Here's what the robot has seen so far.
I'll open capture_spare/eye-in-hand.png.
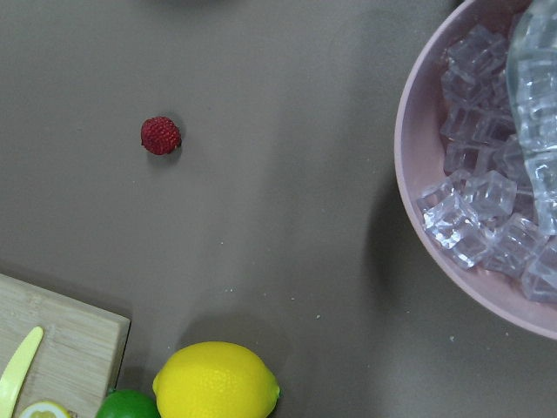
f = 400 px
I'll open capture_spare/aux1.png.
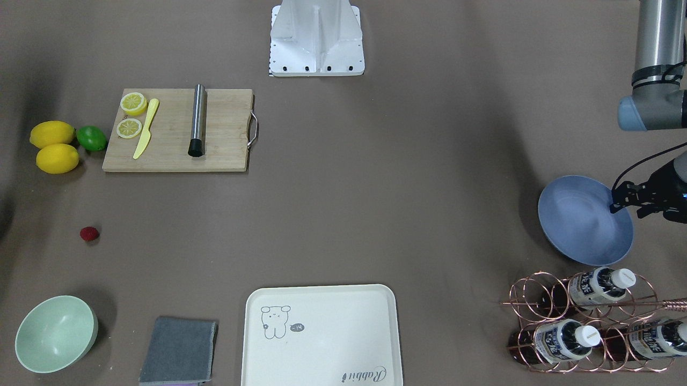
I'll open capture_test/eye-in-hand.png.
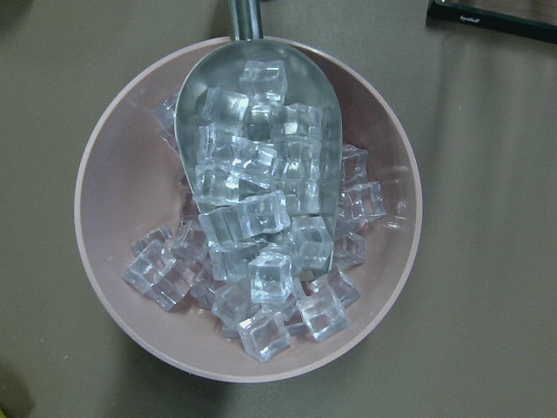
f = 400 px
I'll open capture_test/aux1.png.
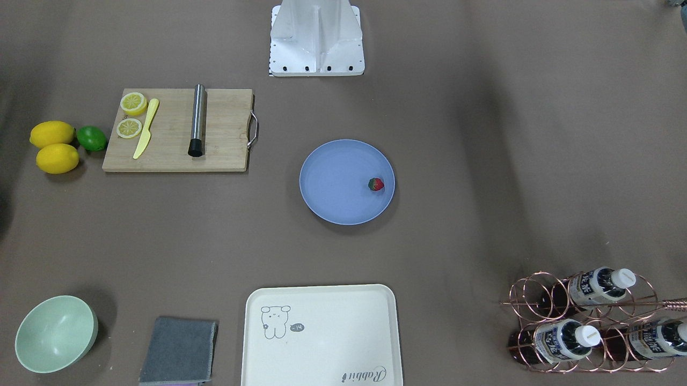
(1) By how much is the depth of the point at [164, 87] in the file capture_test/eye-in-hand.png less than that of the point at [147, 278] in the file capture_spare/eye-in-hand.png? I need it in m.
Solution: 0.091 meters
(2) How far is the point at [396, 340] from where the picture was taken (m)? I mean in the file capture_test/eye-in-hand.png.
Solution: Roughly 0.319 meters
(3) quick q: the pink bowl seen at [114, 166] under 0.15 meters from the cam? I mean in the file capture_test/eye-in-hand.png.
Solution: No
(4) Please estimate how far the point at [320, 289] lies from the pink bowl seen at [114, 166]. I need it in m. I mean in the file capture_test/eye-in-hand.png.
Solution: Roughly 0.152 meters
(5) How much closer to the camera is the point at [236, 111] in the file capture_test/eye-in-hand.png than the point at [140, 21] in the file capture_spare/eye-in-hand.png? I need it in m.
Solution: 0.117 meters
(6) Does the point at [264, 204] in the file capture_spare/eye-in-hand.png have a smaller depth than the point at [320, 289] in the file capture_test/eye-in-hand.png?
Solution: No
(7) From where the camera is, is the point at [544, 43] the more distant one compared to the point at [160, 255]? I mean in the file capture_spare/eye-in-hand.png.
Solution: No
